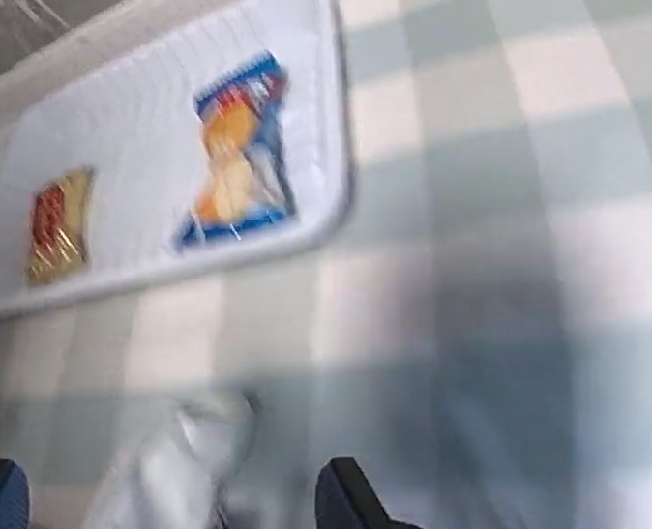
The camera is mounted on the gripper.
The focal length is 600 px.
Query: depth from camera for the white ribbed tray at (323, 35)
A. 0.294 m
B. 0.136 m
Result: A
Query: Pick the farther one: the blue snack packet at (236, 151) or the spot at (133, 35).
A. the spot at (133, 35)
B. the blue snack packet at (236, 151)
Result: A
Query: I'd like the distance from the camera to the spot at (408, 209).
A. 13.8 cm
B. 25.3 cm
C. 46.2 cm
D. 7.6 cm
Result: B
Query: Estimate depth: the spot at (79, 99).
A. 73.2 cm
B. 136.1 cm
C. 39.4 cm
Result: C
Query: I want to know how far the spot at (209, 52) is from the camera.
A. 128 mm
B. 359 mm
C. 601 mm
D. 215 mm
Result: B
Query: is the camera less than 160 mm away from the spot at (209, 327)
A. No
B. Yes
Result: A
